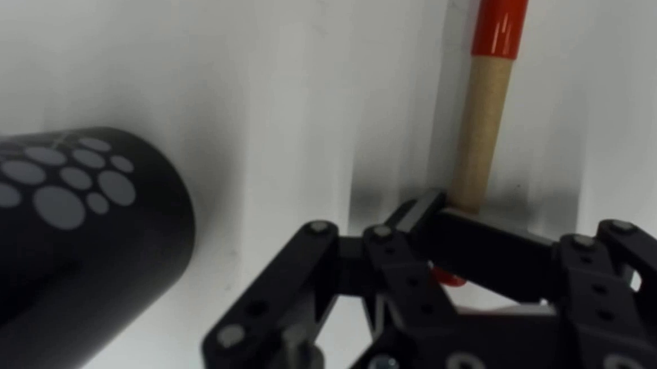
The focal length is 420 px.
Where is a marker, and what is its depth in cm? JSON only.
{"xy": [489, 81], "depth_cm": 14.2}
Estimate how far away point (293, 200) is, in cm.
17.2
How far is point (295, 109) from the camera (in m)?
0.17
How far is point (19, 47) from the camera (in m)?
0.18
